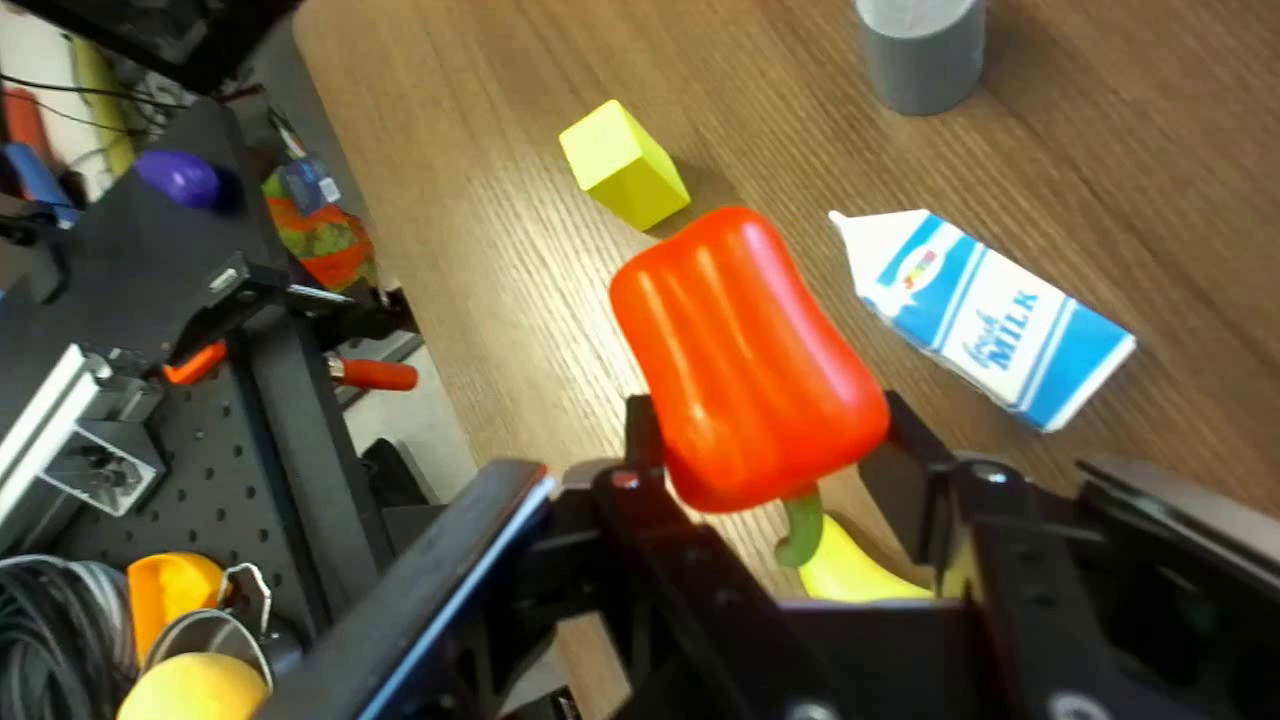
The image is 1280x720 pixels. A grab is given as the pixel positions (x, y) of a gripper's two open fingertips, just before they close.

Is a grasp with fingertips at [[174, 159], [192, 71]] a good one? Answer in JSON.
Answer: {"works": false, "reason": "finger_hits_object"}

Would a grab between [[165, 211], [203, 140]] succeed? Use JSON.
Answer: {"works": true}

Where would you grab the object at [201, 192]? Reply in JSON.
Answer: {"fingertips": [[169, 211], [204, 140]]}

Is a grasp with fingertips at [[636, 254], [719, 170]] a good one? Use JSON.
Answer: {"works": false, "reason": "slips"}

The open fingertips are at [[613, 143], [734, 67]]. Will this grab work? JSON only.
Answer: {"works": false, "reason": "finger_hits_object"}

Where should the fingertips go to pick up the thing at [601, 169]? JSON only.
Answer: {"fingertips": [[582, 201], [682, 141]]}

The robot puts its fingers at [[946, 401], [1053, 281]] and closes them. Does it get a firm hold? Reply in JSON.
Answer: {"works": true}

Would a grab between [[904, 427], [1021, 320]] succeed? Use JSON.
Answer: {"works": false, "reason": "finger_hits_object"}

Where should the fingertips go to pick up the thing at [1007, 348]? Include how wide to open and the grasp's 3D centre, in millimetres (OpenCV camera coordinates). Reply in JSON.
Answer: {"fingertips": [[898, 375], [1006, 245]], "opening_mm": 63, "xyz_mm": [118, -20, 282]}

